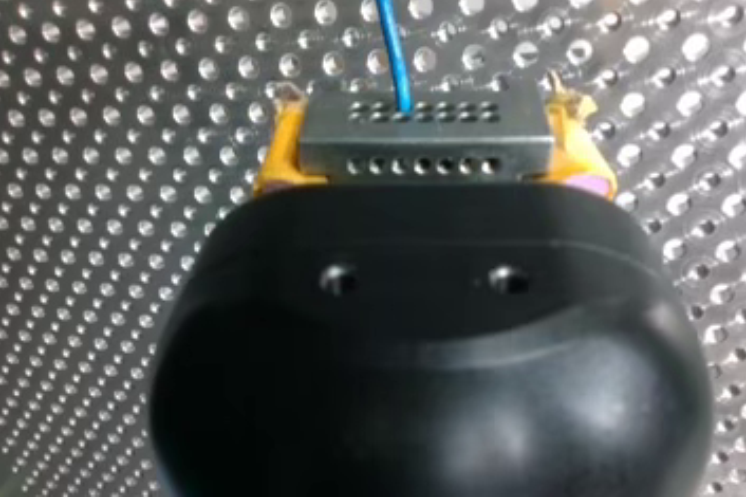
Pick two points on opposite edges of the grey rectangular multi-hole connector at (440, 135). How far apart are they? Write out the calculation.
Physical size: about 4.8 cm
Endpoints: (300, 140), (549, 132)
Apparent size = sqrt((549 - 300)^2 + (140 - 132)^2) = 249 px
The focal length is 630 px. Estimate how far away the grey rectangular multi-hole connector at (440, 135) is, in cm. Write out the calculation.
Distance from the camera = focal length * physical size / apparent size = 630 * 4.8 / 249 = 12.1 cm
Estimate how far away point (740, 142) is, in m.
0.239
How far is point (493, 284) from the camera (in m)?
0.072
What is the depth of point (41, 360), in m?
0.419
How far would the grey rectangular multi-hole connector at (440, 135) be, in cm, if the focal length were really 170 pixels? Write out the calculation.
Distance from the camera = focal length * physical size / apparent size = 170 * 4.8 / 249 = 3.3 cm
